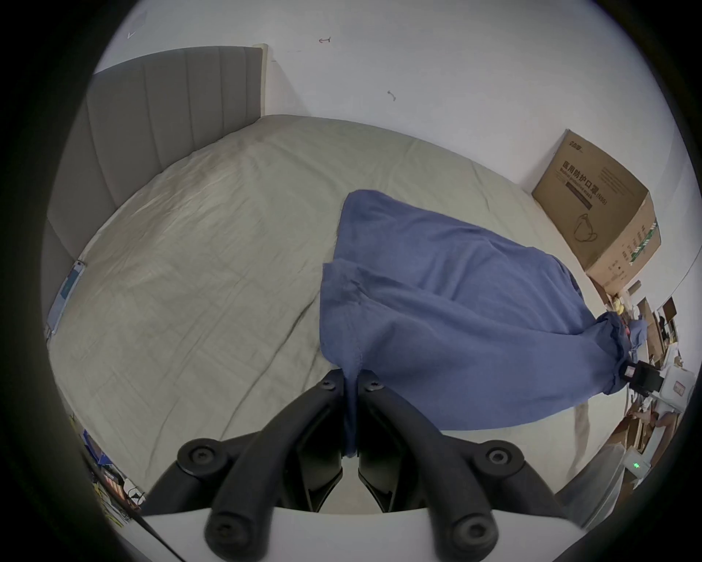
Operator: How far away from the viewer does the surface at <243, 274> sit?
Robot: Estimated at 21.7 centimeters.
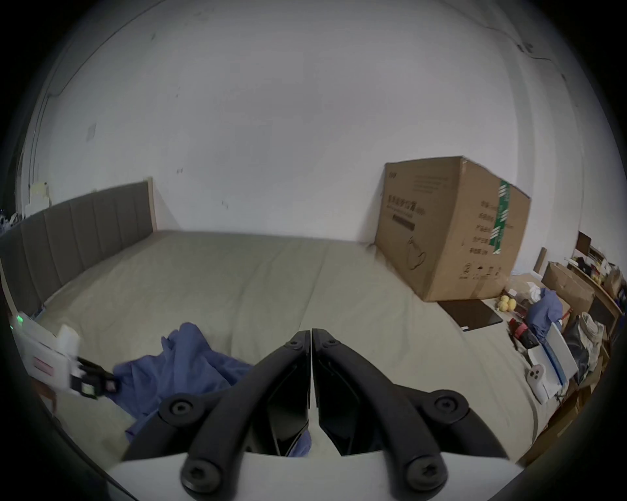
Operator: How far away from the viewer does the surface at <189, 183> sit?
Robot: Estimated at 94.1 centimeters.
